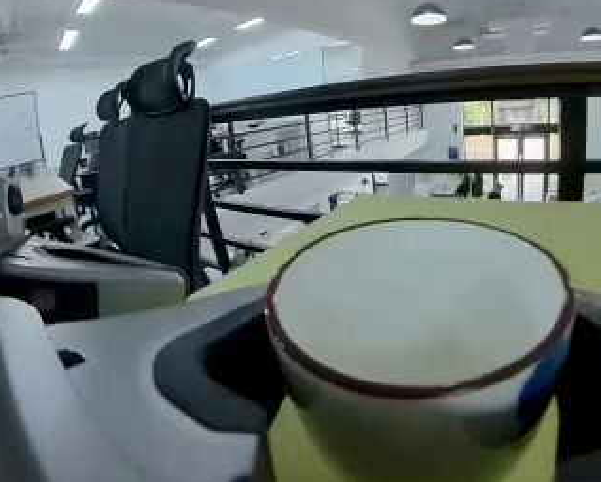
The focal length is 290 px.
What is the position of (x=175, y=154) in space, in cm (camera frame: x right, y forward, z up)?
(-30.0, 68.3, 18.2)

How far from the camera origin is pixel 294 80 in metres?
5.335

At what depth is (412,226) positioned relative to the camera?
0.100m

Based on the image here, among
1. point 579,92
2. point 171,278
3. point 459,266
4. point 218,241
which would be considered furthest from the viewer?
point 218,241

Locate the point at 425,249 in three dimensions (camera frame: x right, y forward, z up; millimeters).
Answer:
(42, 94, -4)

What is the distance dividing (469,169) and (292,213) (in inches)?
24.39

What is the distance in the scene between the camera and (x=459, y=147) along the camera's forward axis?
5.629m

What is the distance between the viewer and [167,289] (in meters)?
0.184

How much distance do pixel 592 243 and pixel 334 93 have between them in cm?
66.9

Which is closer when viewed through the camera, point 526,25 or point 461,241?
point 461,241

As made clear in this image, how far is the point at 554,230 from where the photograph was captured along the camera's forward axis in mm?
299

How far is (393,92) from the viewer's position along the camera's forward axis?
22.97 inches

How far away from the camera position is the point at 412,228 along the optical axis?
0.327 feet

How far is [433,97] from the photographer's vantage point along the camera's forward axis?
532 mm

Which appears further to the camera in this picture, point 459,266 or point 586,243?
point 586,243

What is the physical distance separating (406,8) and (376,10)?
711 millimetres

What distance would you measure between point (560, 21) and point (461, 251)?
649.7cm

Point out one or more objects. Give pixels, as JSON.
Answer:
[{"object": "white cup", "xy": [419, 338]}]
